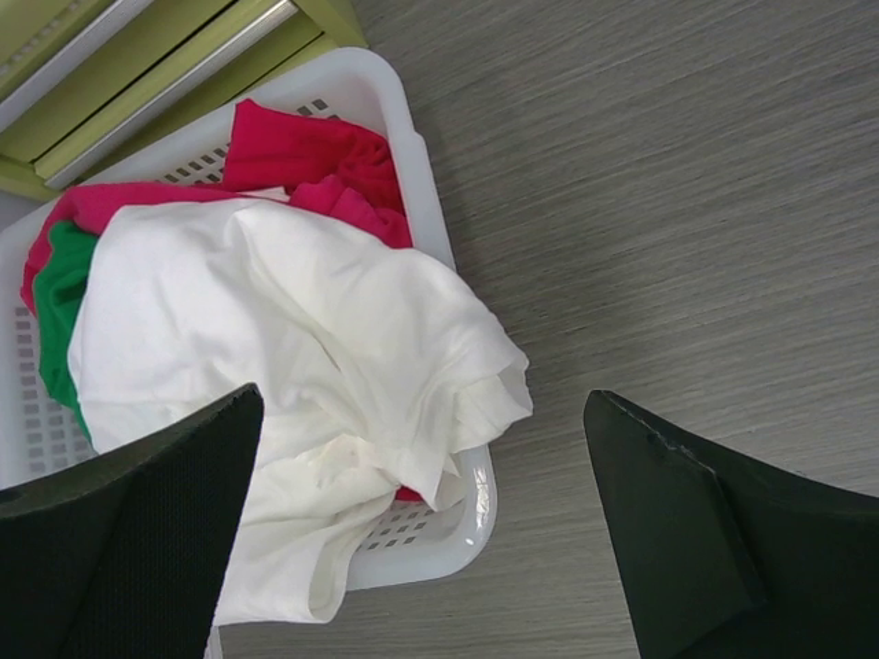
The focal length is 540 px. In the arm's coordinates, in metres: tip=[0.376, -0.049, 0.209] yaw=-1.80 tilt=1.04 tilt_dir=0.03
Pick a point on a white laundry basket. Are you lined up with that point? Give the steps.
White laundry basket: pixel (419, 542)
Going straight down, the gripper lands at: (507, 395)
Offset right in the picture ≈ -0.047 m
Offset up in the picture ≈ -0.068 m
Picture right, in the arm's axes = (cos(yaw), sin(yaw)) = (cos(-1.80), sin(-1.80)) = (-0.227, -0.974)
Picture up, in the arm's axes = (-sin(yaw), cos(yaw)) = (0.974, -0.227)
Move = offset right × picture right + offset up × picture up = -0.047 × (-0.227, -0.974) + (-0.068) × (0.974, -0.227) = (-0.056, 0.061) m
New position = tip + move = (0.376, -0.049) + (-0.056, 0.061) = (0.320, 0.012) m
Length of the move = √((-0.056)² + 0.061²) = 0.083 m
Lined up (within 0.02 m)? 0.083 ≥ 0.02, so no
